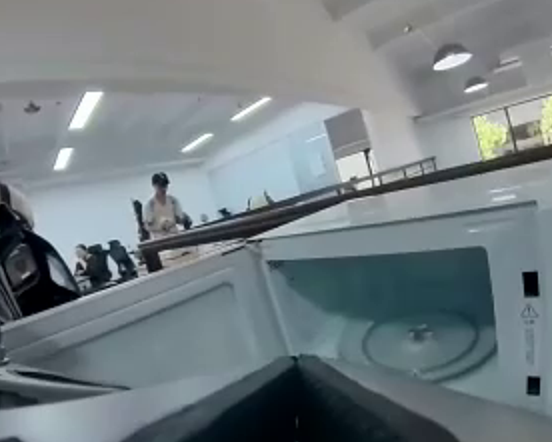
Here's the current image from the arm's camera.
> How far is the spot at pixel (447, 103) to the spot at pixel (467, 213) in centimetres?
613.1cm
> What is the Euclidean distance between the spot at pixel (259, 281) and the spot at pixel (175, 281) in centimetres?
11.7cm
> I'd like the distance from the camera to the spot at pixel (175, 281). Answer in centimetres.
35.1cm
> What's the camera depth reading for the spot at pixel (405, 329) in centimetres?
44.4cm
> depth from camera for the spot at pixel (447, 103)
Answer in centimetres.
500.0cm
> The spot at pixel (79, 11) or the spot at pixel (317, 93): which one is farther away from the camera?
the spot at pixel (317, 93)
